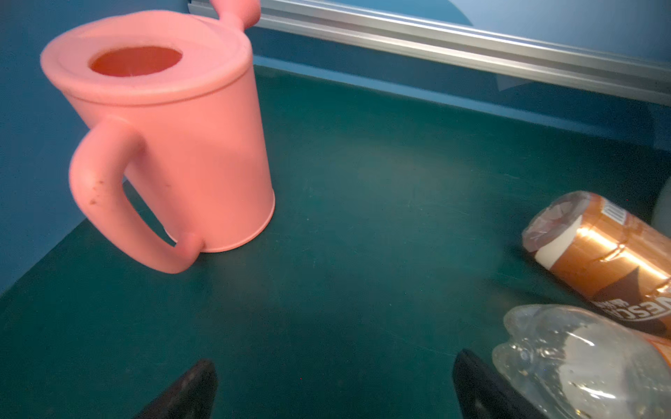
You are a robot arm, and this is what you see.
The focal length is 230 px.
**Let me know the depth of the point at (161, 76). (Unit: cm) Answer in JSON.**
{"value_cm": 9.8}

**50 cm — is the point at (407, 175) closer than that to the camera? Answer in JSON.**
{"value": true}

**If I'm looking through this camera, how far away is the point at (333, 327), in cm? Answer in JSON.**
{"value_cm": 16.1}

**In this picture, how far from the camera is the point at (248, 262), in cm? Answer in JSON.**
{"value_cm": 18.3}

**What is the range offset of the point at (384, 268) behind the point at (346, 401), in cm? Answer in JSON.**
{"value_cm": 5.1}

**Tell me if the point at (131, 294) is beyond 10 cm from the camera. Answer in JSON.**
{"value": true}

